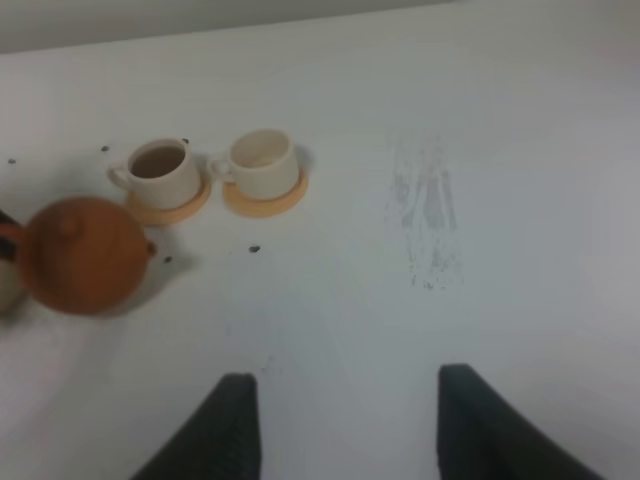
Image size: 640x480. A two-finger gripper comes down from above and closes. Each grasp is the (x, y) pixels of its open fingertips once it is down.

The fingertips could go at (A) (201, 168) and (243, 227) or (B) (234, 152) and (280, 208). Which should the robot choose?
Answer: B

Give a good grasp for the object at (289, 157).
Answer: [[230, 195], [304, 157]]

